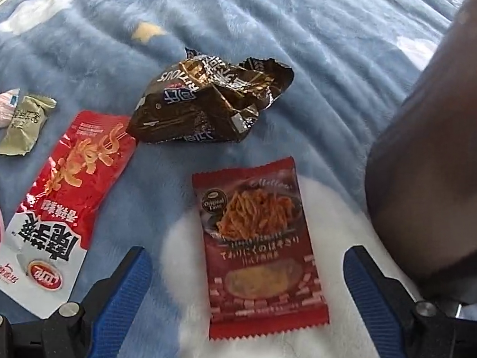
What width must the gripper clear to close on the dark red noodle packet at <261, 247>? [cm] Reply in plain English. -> 5.2 cm
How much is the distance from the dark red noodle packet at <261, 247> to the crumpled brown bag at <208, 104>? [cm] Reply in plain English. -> I'd say 7.7 cm.
